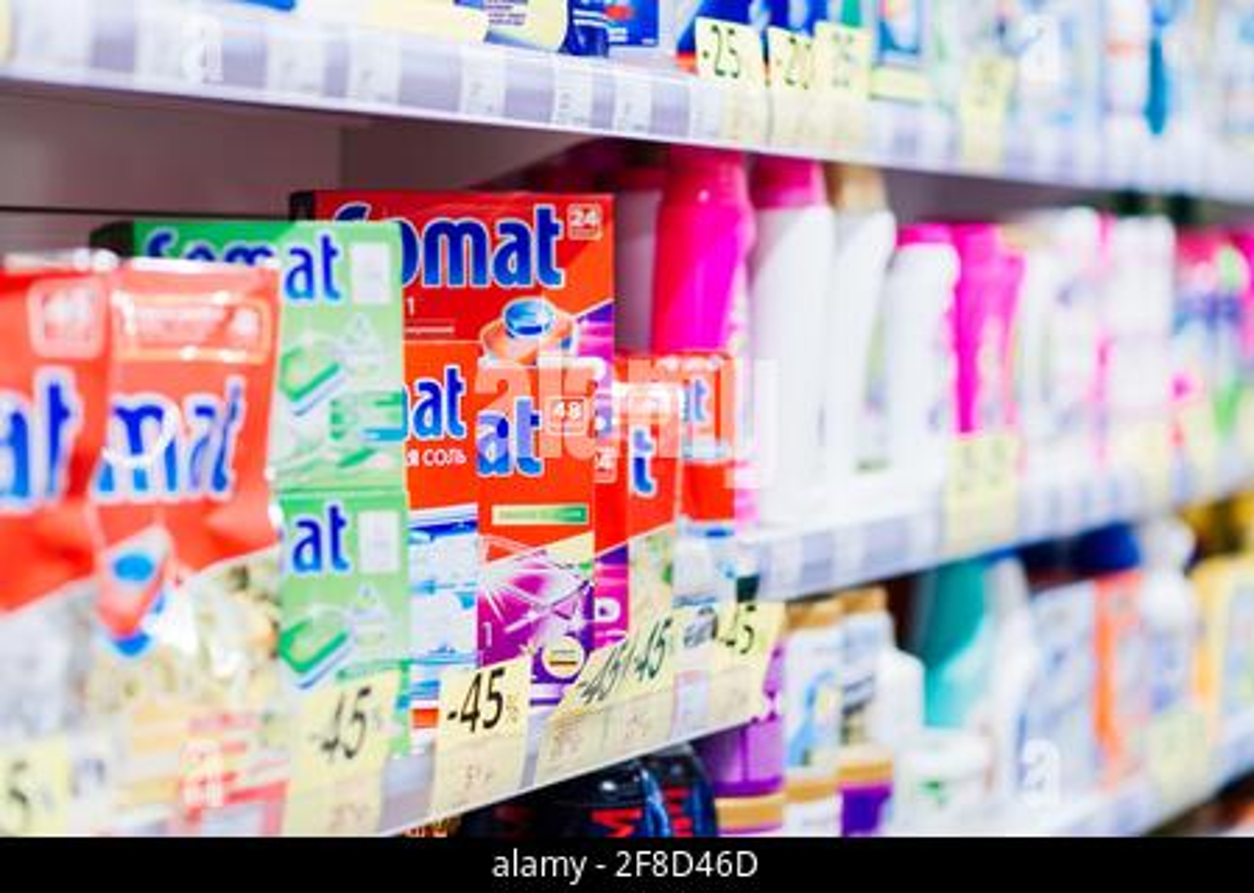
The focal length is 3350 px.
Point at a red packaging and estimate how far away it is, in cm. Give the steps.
Location: (638, 506)
Edges: (618, 640), (646, 380)
Size in the image = √((646 − 618)² + (640 − 380)²) = 262 px
True size ≈ 15.8 cm
Distance from the camera = focal length × true size ÷ size in the image = 3350 × 15.8 ÷ 262 = 202.0 cm
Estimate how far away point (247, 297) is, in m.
1.68
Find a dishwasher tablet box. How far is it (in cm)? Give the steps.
Location: (442, 514)
Edges: (434, 726), (442, 341)
Size in the image = √((442 − 434)² + (726 − 341)²) = 385 px
True size ≈ 21.5 cm
Distance from the camera = focal length × true size ÷ size in the image = 3350 × 21.5 ÷ 385 = 187.1 cm
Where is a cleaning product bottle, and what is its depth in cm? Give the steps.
Location: (788, 336)
Edges: (788, 523), (791, 160)
Size in the image = √((791 − 788)² + (523 − 160)²) = 363 px
True size ≈ 24.6 cm
Distance from the camera = focal length × true size ÷ size in the image = 3350 × 24.6 ÷ 363 = 227.0 cm
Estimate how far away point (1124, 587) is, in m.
2.87
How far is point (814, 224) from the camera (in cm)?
227.4
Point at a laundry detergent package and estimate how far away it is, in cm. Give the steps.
Location: (188, 517)
Edges: (166, 802), (199, 266)
Size in the image = √((199 − 166)² + (802 − 266)²) = 537 px
True size ≈ 26.7 cm
Distance from the camera = focal length × true size ÷ size in the image = 3350 × 26.7 ÷ 537 = 166.6 cm
